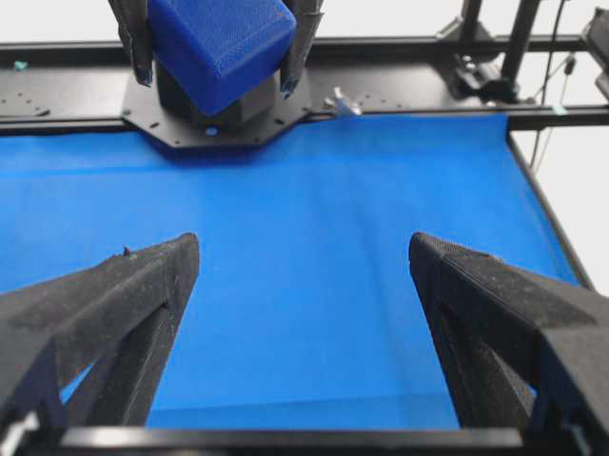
> Need depth of the spot at pixel 581,258 from the camera. Report lengths in cm. Just the number.
52.5
> Which has the larger distance to the camera, the spot at pixel 59,103 or the spot at pixel 400,220?
spot at pixel 59,103
> I want to know how far the spot at pixel 305,183 is from the camera. Report lengths in cm. Just the number.
58.6
> Who's farther from the camera here, the spot at pixel 451,67 or the spot at pixel 410,184?
spot at pixel 451,67
> Where along the depth axis is the spot at pixel 588,88, counting from the camera? Report lengths in cm. Just the number.
72.3
> How far from the spot at pixel 400,220 is the spot at pixel 410,184? Report lengths in cm. Just the number.
5.3
> Determine the distance from the spot at pixel 305,183 to the spot at pixel 588,88. Report lengths in cm. Just the number.
38.9
